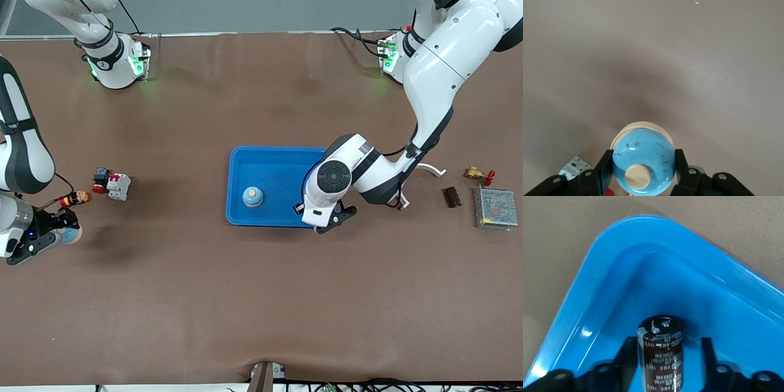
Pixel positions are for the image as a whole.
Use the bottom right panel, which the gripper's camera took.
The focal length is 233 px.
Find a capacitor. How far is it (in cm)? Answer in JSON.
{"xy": [661, 346], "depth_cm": 13.5}
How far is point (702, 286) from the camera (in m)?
0.154
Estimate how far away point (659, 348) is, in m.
0.135
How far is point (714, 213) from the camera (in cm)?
14.2
